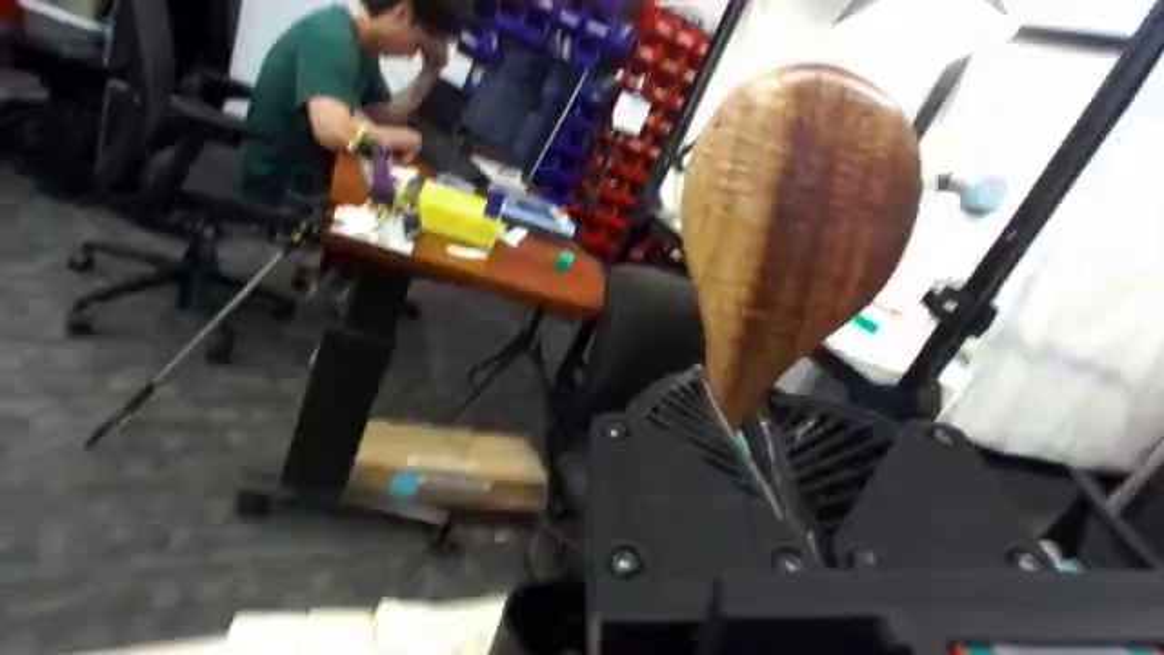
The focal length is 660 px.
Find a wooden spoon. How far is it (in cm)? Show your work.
Position in the image: (795, 230)
Opposite edges: (694, 145), (858, 310)
Size in pixels = √((858 − 694)² + (310 − 145)²) = 233 px
Actual size ≈ 6.1 cm
Distance = focal length × actual size / size in pixels = 660 × 6.1 / 233 = 17.3 cm
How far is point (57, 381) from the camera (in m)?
1.677
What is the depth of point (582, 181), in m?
3.743
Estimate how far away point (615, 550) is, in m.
0.125
